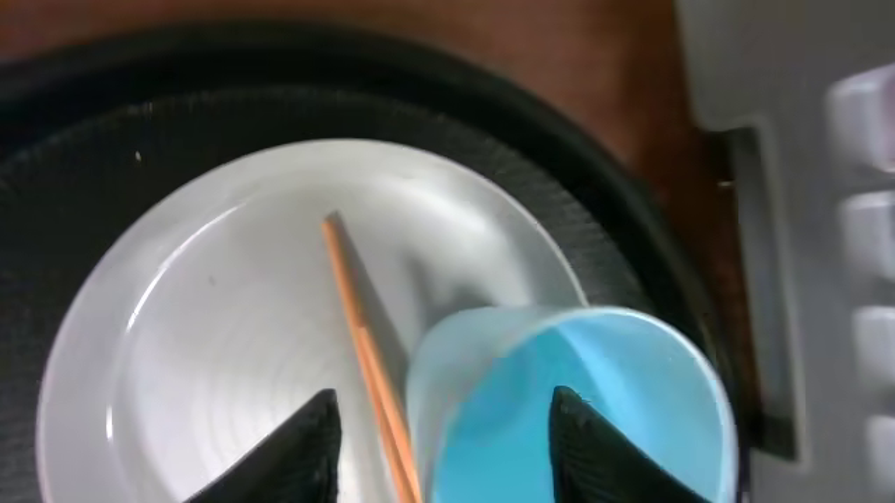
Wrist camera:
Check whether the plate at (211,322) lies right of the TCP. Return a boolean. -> false
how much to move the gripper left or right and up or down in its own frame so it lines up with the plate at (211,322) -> left by 3.3 inches, then down by 0.8 inches
